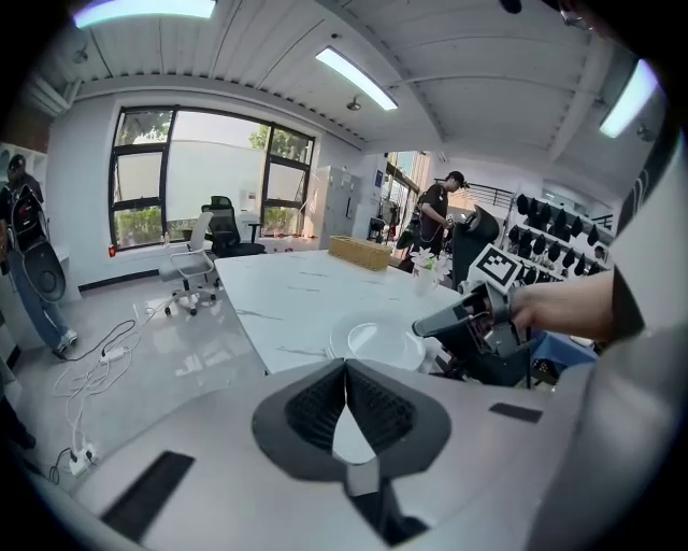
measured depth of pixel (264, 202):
2.815 meters
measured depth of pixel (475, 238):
0.718 meters
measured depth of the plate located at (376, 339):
0.281 meters
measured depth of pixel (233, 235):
2.012 meters
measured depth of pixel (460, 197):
5.437 meters
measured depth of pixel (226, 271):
0.444 meters
